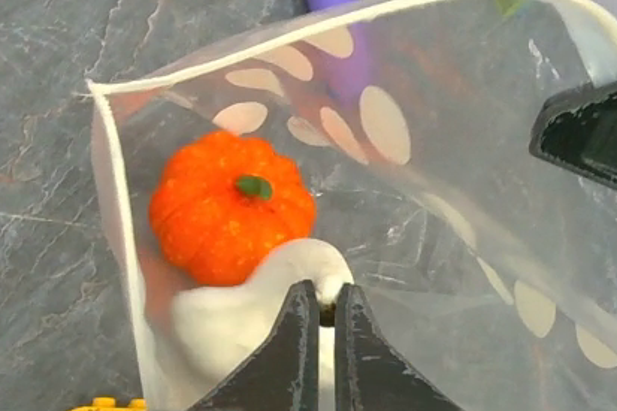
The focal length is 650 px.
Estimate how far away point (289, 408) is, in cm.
8.0
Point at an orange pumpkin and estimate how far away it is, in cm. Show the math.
Pixel: (233, 204)
Edges: (162, 250), (289, 160)
Size in pixels = sqrt((289 - 162)^2 + (250 - 160)^2) = 156 px
Physical size: about 7.6 cm
Depth = focal length * physical size / size in pixels = 650 * 7.6 / 156 = 31.7 cm
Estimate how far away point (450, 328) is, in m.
0.379
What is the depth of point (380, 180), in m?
0.401
